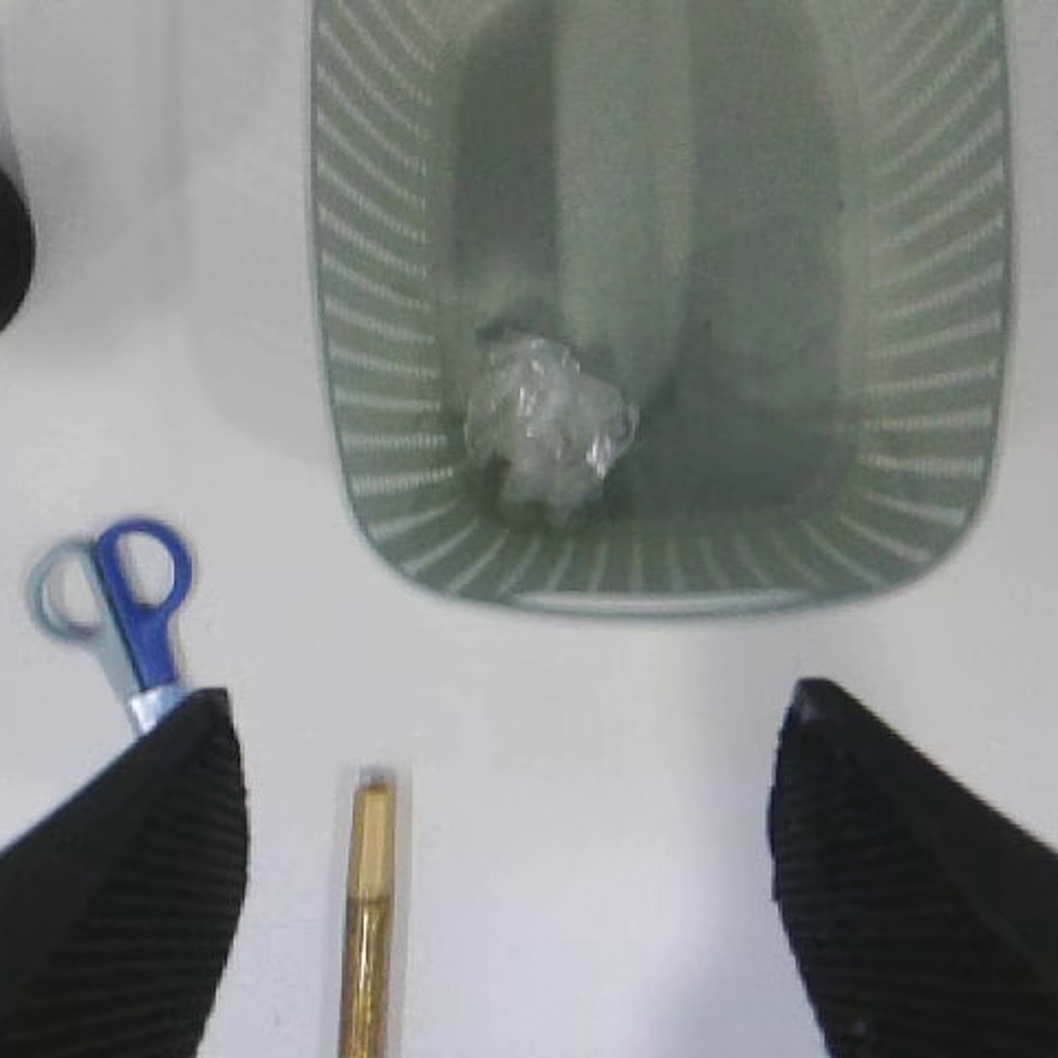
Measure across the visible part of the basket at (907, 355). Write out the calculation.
Physical size ~ 15.8 cm
Edge pixels: (318, 309), (1008, 309)
Apparent size = 1008 - 318 = 690 px
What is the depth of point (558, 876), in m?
0.340
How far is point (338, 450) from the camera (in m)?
0.255
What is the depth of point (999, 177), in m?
0.245
